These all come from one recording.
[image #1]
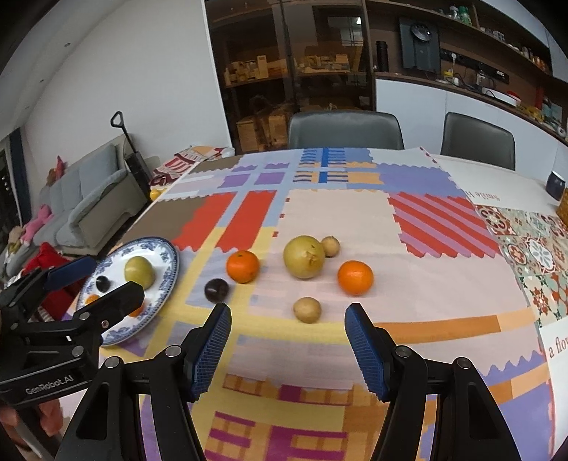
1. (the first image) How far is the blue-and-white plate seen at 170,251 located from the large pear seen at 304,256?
21.8 cm
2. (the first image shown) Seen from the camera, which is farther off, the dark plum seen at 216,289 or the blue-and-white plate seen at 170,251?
the blue-and-white plate
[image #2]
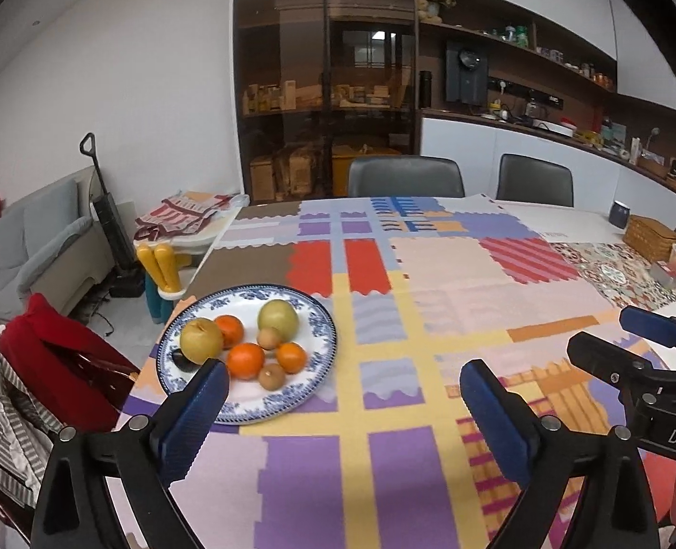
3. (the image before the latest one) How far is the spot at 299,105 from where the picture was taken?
110.6 cm
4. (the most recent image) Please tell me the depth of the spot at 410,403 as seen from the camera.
26.1 cm
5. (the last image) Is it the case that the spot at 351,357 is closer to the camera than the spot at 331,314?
yes
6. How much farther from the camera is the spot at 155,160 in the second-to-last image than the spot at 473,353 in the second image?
145.6 cm
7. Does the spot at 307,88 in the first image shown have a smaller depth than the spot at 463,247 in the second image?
no
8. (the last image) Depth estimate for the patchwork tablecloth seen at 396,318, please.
36.8 cm
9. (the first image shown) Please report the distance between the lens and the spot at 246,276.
25.8 cm
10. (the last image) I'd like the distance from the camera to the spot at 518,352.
30.3 cm
